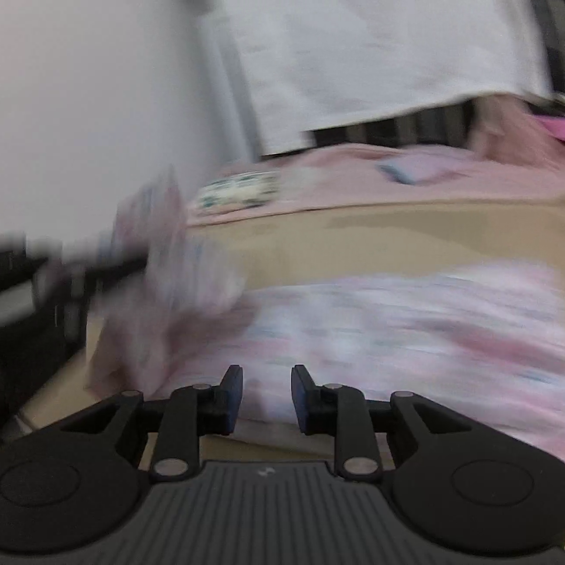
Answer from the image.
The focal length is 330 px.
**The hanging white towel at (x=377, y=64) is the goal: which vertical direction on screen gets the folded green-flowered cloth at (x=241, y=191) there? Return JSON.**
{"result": "up"}

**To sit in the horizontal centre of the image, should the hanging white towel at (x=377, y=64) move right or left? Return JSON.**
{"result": "left"}

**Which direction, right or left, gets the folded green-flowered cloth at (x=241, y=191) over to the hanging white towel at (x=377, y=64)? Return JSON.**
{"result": "right"}

